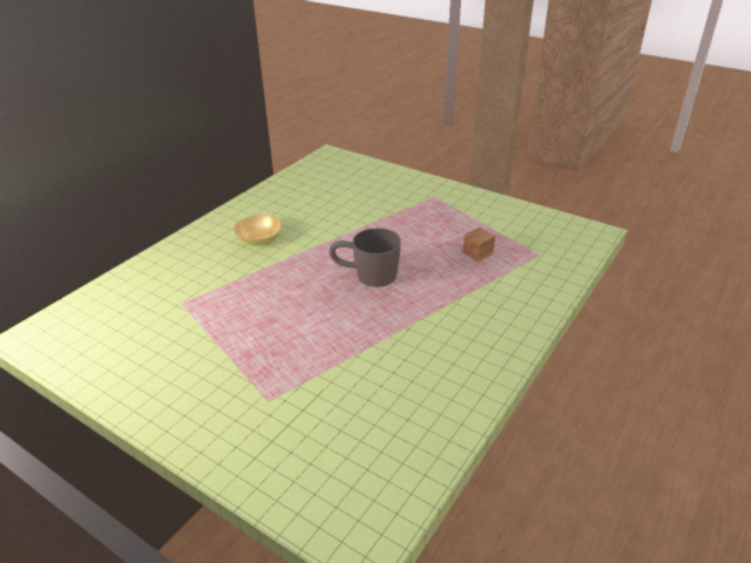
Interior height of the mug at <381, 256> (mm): 57 mm
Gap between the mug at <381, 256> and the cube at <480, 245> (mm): 114 mm
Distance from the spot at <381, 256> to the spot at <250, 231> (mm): 272 mm
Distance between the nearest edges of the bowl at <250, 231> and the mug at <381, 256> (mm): 114 mm
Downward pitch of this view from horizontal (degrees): 36°
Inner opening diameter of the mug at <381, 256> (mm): 68 mm
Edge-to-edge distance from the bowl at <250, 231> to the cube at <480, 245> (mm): 293 mm
